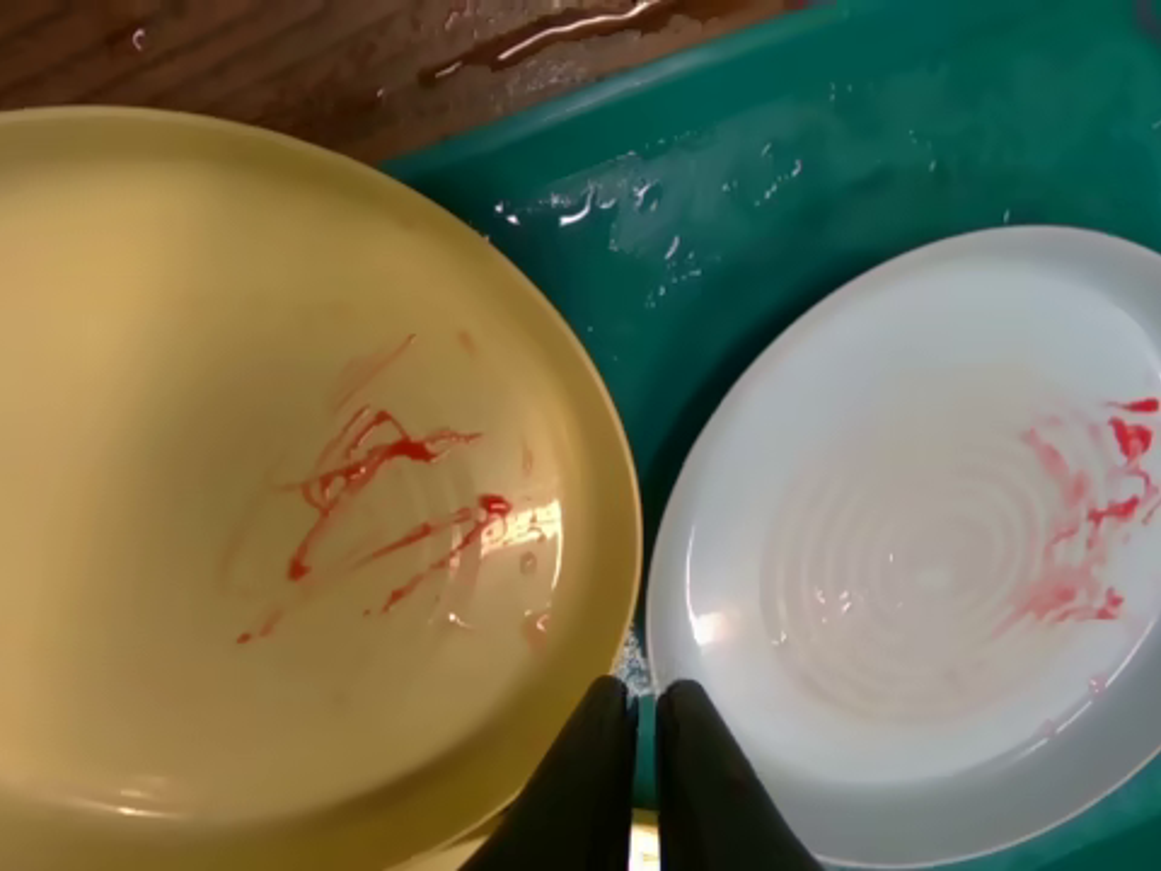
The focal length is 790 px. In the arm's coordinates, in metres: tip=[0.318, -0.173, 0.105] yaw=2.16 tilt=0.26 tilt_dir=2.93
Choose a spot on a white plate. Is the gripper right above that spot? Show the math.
White plate: pixel (956, 487)
Where the gripper would land: (568, 472)
Offset right in the picture ≈ 0.110 m
Offset up in the picture ≈ -0.014 m
Picture right, in the arm's axes = (cos(yaw), sin(yaw)) = (cos(2.16), sin(2.16)) = (-0.556, 0.831)
Picture up, in the arm's axes = (-sin(yaw), cos(yaw)) = (-0.831, -0.556)
Move = offset right * picture right + offset up * picture up = 0.110 * (-0.556, 0.831) + (-0.014) * (-0.831, -0.556) = (-0.050, 0.099) m
Target = tip + move = (0.318, -0.173) + (-0.050, 0.099) = (0.268, -0.074) m
Length of the move = sqrt((-0.050)^2 + 0.099^2) = 0.111 m
Lined up (within 0.02 m)? 0.111 >= 0.02, so no
